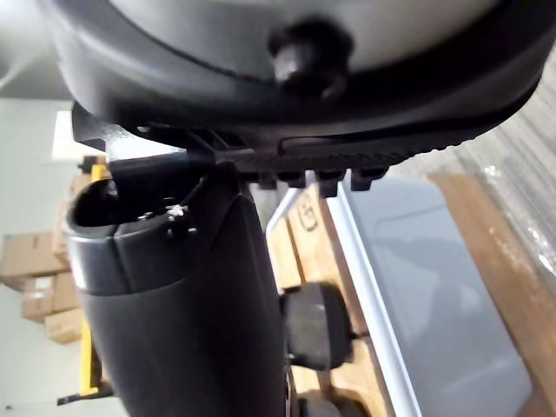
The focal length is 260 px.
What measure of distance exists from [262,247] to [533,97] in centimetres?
77.1

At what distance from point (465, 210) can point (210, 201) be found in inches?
26.54

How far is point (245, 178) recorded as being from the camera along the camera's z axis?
8.1cm

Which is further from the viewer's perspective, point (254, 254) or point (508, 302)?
point (508, 302)

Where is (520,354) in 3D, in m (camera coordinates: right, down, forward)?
(0.467, 0.280, 0.506)

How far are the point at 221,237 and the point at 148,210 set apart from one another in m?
0.023

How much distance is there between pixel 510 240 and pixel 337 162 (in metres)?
0.744

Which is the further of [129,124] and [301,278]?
[301,278]

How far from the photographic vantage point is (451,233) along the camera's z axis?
0.538m

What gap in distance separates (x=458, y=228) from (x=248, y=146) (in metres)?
0.622

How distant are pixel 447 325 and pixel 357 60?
529 mm

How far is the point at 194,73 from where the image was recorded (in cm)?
5.0

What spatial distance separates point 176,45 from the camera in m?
0.048

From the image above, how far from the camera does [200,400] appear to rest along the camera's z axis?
59 mm

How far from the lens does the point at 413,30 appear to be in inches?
1.88

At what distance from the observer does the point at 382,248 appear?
424 millimetres

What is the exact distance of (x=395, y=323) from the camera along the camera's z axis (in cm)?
38.9

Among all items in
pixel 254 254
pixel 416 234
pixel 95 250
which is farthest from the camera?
pixel 416 234

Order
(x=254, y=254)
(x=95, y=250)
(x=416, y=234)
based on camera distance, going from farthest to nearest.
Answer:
1. (x=416, y=234)
2. (x=254, y=254)
3. (x=95, y=250)

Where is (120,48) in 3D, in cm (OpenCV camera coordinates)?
(-2.9, -2.9, 4.7)

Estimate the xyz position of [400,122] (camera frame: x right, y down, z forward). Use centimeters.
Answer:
(2.6, -2.0, 5.9)

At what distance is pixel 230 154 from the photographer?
0.069 m

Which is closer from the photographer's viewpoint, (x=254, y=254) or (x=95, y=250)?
(x=95, y=250)
